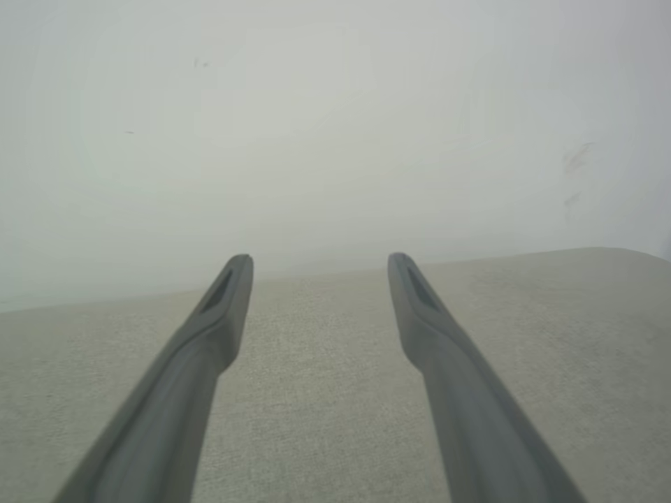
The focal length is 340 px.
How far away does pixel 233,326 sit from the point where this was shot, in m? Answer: Around 0.088 m.
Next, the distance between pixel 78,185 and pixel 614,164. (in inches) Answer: Around 40.6 in.
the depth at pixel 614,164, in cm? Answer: Around 73.8 cm.
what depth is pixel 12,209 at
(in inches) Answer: Around 18.9 in.
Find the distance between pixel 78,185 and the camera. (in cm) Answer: Around 48.8 cm.
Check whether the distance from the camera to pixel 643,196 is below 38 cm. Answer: Nope.
